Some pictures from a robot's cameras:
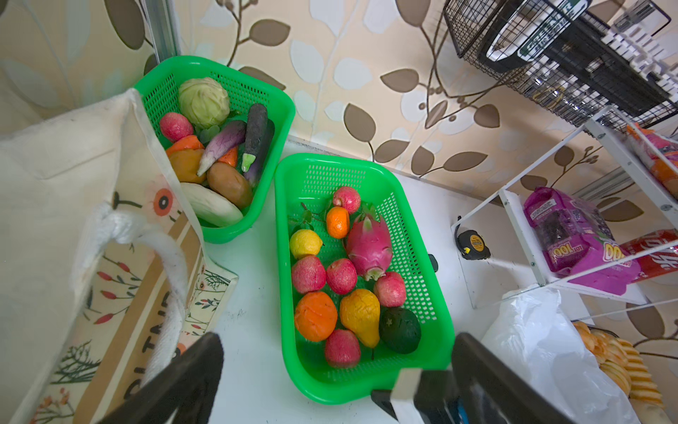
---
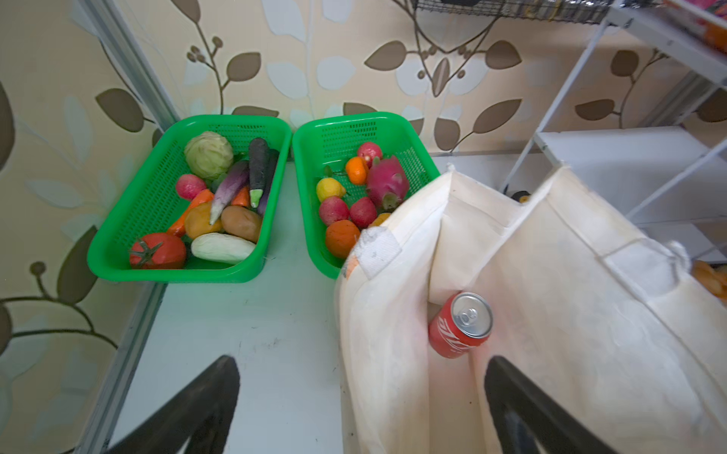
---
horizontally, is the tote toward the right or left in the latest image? right
